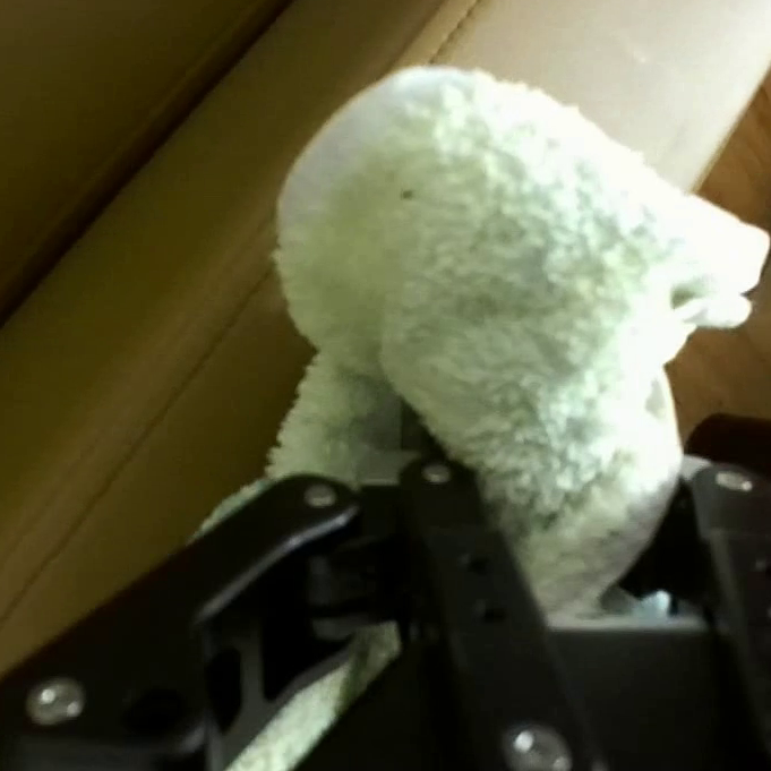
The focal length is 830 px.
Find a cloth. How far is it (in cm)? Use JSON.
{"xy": [508, 271], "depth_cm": 12.5}
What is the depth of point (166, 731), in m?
0.08
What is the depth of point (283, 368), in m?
0.18
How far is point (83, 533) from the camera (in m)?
0.17
